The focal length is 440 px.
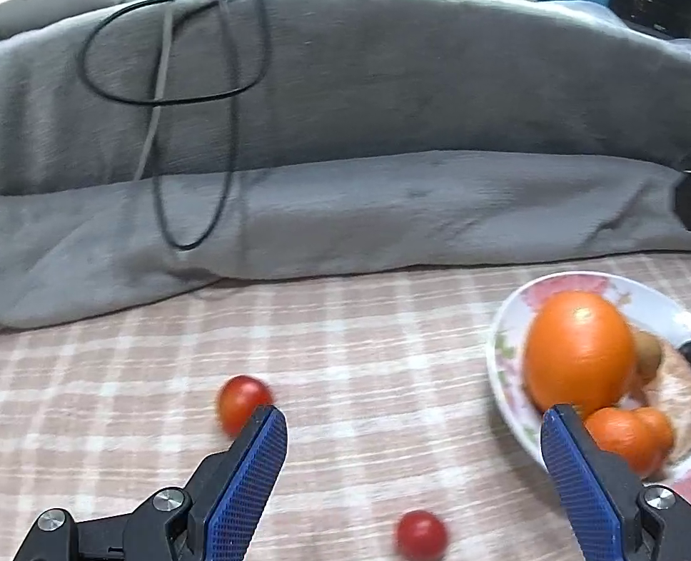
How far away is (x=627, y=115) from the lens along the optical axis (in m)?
0.319

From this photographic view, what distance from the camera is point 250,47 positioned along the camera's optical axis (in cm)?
26.0

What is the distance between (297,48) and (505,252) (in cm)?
21.7

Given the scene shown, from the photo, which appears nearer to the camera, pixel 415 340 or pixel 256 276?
pixel 415 340

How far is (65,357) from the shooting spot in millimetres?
257

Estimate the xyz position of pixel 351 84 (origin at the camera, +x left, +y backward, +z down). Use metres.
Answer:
(-0.001, -0.288, -0.137)

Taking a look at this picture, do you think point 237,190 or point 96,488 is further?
point 237,190

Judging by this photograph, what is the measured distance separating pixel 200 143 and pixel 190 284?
10.2 cm

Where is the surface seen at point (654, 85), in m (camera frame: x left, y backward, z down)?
(-0.272, -0.298, -0.185)

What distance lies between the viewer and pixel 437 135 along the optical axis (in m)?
0.321

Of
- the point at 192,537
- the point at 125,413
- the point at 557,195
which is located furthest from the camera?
the point at 557,195

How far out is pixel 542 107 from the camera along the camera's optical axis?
1.024 feet

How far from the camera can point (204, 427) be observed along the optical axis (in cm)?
22.5

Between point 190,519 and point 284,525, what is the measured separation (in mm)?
132

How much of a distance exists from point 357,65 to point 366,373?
0.205m

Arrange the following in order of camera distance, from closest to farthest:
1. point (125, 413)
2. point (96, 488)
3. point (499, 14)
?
point (96, 488), point (125, 413), point (499, 14)

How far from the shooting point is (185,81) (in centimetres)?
26.6

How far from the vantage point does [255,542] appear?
177 mm

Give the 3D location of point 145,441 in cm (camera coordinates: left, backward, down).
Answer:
(11.4, -21.6, 8.7)

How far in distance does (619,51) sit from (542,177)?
0.137 meters

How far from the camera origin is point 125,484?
195 millimetres

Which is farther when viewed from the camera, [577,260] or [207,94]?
[577,260]

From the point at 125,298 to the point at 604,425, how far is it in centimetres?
30.4
